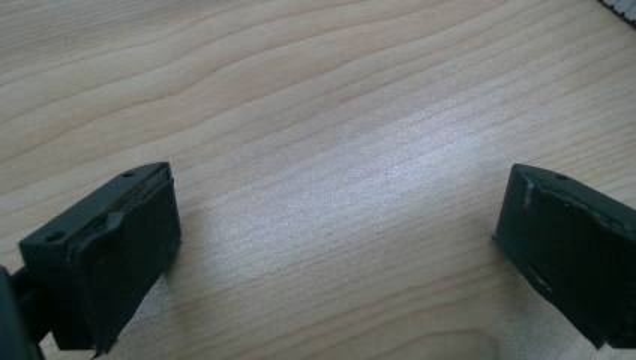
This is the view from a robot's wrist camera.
measured depth of the spot at (287,92): 11.7cm
measured depth of the spot at (218,129): 11.0cm
measured depth of the spot at (582,251): 6.4cm
measured depth of the spot at (452,110): 11.6cm
measured depth of the spot at (389,156): 10.8cm
measured depth of the spot at (443,92): 11.9cm
camera-to-spot at (356,71) distance: 12.1cm
